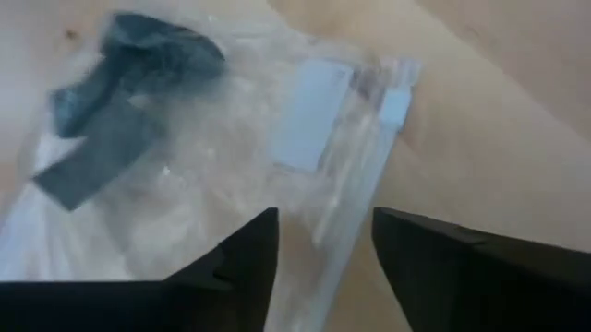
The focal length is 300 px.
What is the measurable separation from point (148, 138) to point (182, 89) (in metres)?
0.029

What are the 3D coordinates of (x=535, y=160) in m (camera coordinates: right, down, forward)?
(0.085, -0.003, 0.105)

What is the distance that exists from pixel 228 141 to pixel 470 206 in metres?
0.101

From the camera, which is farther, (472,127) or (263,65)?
(263,65)

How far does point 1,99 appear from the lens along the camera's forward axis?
180 mm

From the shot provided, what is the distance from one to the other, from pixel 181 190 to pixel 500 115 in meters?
0.135

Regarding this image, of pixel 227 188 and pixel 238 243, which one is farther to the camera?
pixel 227 188

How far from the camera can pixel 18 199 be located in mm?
163

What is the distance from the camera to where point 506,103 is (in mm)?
110

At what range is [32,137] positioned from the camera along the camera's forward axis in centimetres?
16.8

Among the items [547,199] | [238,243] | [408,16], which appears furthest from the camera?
[408,16]

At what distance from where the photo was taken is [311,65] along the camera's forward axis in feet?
0.434

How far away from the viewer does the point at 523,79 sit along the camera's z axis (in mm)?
110

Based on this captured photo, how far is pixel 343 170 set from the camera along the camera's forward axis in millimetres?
121

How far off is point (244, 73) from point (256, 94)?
1.3cm

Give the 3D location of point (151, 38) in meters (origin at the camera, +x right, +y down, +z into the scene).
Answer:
(-0.067, -0.060, 0.138)

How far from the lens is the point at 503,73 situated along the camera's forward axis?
112 millimetres
